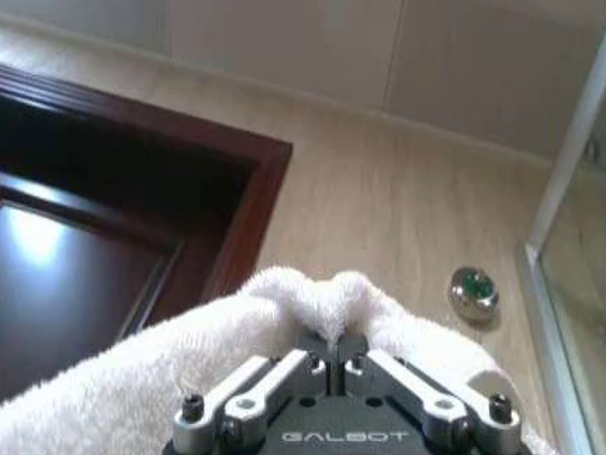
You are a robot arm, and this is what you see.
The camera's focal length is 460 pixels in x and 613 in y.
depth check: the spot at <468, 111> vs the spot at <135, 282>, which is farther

The spot at <468, 111>.

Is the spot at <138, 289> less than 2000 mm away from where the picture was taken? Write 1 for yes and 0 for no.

1

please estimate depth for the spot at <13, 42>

1120 mm.

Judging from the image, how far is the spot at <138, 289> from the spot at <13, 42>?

671 mm.

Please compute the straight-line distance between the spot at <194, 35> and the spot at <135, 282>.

504 mm.

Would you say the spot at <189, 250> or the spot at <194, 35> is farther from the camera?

The spot at <194, 35>.

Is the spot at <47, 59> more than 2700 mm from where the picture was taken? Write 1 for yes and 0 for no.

0

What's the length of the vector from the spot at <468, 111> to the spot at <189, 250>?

667 mm.

